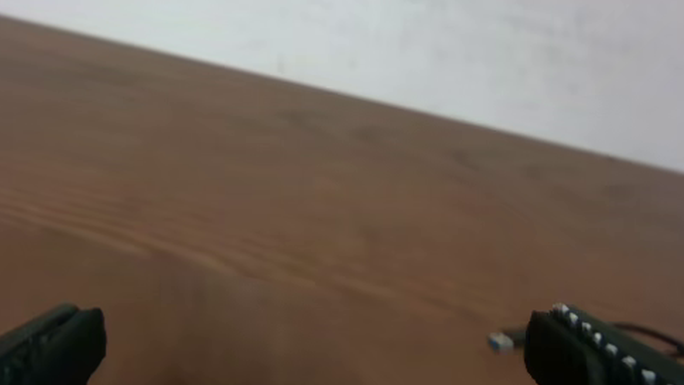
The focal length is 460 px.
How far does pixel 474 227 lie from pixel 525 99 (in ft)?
0.864

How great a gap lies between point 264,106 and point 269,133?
0.060 m

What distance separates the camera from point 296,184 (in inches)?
16.48

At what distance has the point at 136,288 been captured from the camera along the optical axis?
28.7cm

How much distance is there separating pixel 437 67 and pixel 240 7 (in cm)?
25.8

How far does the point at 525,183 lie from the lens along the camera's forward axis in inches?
20.92

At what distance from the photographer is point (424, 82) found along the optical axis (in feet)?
1.968

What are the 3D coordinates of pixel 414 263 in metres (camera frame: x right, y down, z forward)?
(0.057, 0.057, 0.373)

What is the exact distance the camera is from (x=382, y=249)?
376 millimetres

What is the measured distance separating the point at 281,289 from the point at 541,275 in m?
0.227

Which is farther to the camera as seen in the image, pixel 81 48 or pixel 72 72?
pixel 81 48

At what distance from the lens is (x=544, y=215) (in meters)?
0.483

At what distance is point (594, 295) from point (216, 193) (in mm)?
327

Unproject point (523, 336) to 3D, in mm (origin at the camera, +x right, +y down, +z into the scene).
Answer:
(129, 102, 339)

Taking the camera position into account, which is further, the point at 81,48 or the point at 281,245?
the point at 81,48

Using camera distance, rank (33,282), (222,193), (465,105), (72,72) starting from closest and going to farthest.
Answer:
1. (33,282)
2. (222,193)
3. (72,72)
4. (465,105)

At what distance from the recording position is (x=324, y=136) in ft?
1.649

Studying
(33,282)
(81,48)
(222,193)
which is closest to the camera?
(33,282)

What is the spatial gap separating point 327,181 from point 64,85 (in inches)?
11.56

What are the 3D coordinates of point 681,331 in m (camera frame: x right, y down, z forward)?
(0.274, 0.112, 0.388)

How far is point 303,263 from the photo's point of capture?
0.341 meters

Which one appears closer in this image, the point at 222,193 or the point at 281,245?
the point at 281,245

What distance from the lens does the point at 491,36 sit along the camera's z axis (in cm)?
56.5
